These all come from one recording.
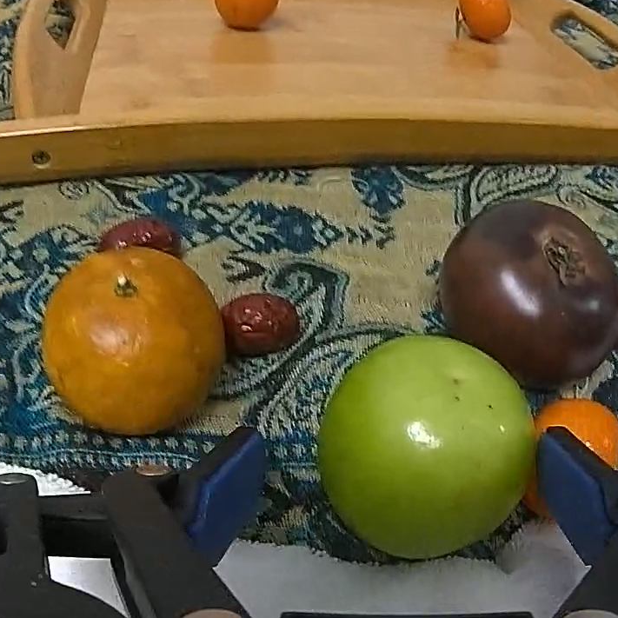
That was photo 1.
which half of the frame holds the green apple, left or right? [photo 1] right
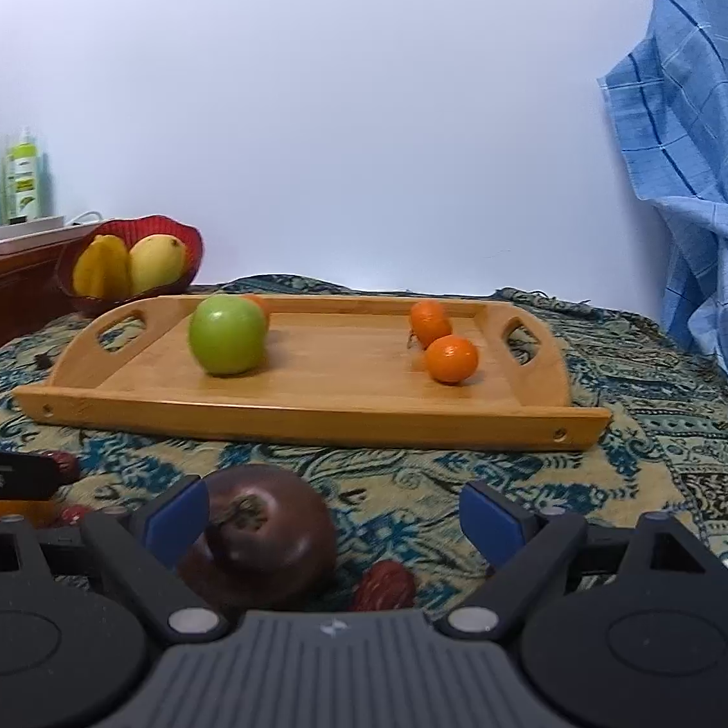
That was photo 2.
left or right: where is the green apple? left
